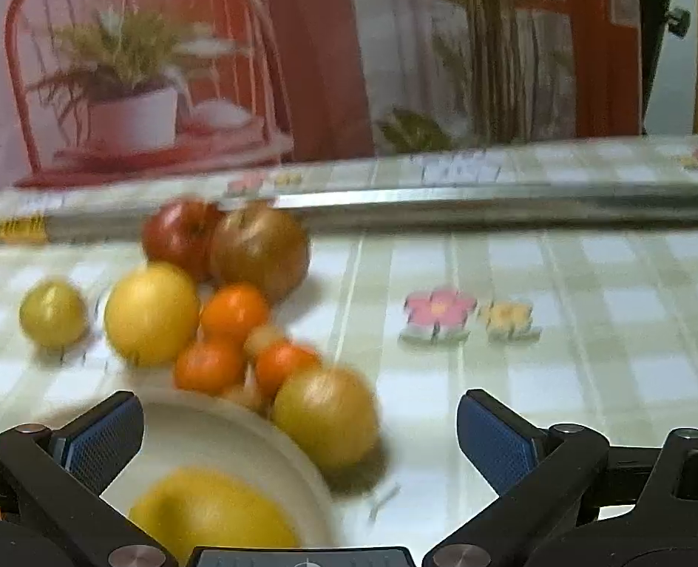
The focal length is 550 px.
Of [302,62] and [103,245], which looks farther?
[302,62]

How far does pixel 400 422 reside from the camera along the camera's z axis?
0.832 feet

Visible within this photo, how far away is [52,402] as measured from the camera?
28.5 cm

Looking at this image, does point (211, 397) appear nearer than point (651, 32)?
Yes

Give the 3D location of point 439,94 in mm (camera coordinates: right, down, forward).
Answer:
(122, -246, 696)

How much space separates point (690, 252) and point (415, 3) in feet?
1.541

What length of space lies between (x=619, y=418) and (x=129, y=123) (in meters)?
0.725

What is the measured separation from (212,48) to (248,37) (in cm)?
5.0

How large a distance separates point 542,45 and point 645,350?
0.514m

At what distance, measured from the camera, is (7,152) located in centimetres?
75.8

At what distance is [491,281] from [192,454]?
20.3 centimetres

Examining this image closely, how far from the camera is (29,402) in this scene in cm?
28.8

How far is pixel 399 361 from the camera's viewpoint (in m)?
0.289

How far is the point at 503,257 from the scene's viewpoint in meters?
0.356

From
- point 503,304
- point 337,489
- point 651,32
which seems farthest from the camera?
point 651,32

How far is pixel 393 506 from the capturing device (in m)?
0.216

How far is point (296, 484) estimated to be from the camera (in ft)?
0.654

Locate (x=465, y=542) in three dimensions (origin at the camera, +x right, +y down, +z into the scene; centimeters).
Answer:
(1.5, 3.2, 6.2)

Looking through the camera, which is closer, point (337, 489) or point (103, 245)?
point (337, 489)

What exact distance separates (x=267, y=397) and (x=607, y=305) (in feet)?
0.648

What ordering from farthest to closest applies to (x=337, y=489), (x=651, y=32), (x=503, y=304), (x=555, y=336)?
1. (x=651, y=32)
2. (x=503, y=304)
3. (x=555, y=336)
4. (x=337, y=489)

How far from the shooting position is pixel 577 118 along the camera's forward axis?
68.5cm

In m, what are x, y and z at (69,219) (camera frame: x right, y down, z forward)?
(-0.253, -0.057, 0.458)
